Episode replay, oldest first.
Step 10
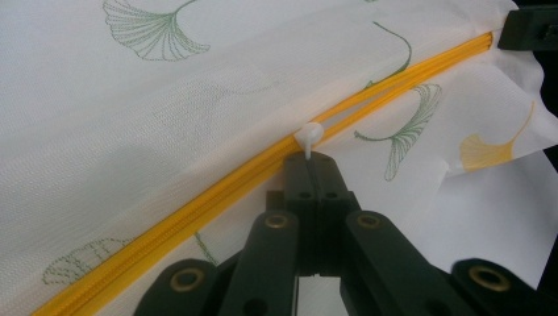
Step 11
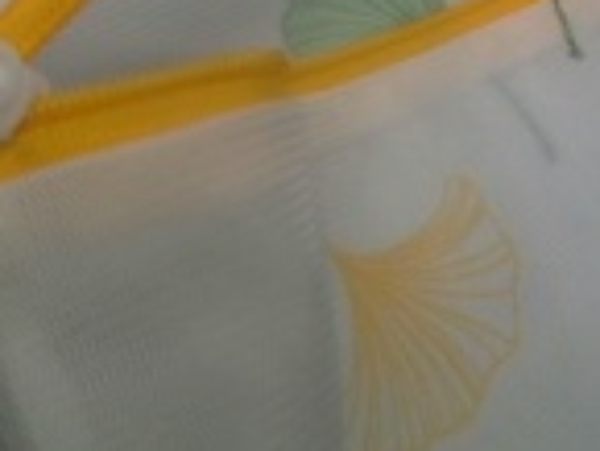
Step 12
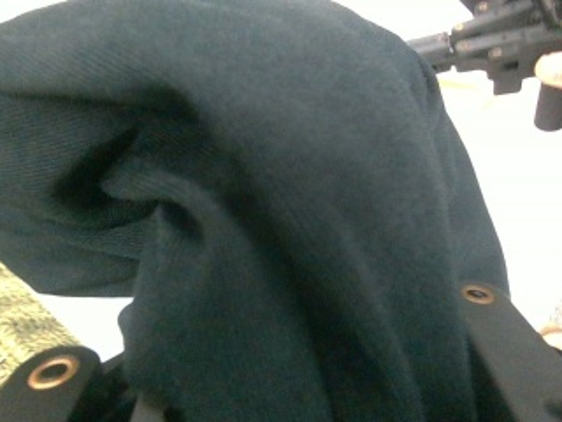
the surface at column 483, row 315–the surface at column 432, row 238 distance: 2 cm
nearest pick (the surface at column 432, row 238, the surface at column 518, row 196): the surface at column 432, row 238
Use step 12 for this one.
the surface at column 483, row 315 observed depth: 7 cm
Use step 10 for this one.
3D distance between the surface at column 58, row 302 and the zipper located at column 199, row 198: 5 cm
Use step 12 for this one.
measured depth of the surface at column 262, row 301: 6 cm
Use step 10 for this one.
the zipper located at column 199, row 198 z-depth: 10 cm
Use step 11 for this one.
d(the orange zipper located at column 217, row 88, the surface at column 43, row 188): 4 cm
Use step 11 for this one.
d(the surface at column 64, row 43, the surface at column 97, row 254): 5 cm
